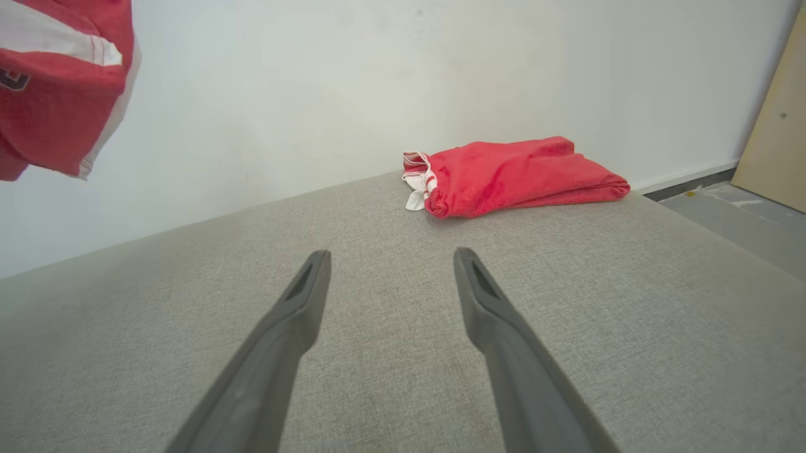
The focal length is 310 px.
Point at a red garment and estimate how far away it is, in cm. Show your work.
Pixel: (480, 178)
Edge pixels: (412, 187), (599, 164)
Size in pixels = √((599 − 412)² + (187 − 164)²) = 188 px
Physical size ≈ 20.3 cm
Distance = focal length × physical size ÷ size in pixels = 310 × 20.3 ÷ 188 = 33.5 cm
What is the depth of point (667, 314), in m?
0.194
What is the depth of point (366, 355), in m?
0.201
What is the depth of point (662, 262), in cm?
23.1
